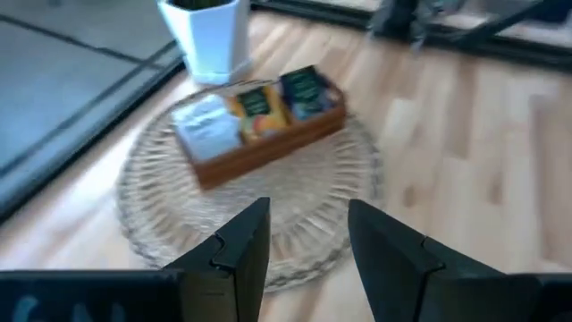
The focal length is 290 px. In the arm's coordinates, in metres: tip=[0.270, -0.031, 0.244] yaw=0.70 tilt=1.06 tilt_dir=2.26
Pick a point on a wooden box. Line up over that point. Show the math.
Wooden box: pixel (234, 163)
Where the gripper would land: below the image
Offset right in the image ~ -0.079 m
Offset up in the image ~ 0.196 m
Image right, in the arm's axes = (cos(yaw), sin(yaw)) = (cos(0.70), sin(0.70)) = (0.765, 0.644)
Image up, in the arm's axes = (-sin(yaw), cos(yaw)) = (-0.644, 0.765)
Move = offset right * image right + offset up * image up = -0.079 * (0.765, 0.644) + 0.196 * (-0.644, 0.765) = (-0.187, 0.099) m
Target = tip + move = (0.270, -0.031) + (-0.187, 0.099) = (0.083, 0.068) m
Length of the move = sqrt((-0.187)**2 + 0.099**2) = 0.212 m
Already lined up (within 0.02 m)? 0.212 >= 0.02, so no
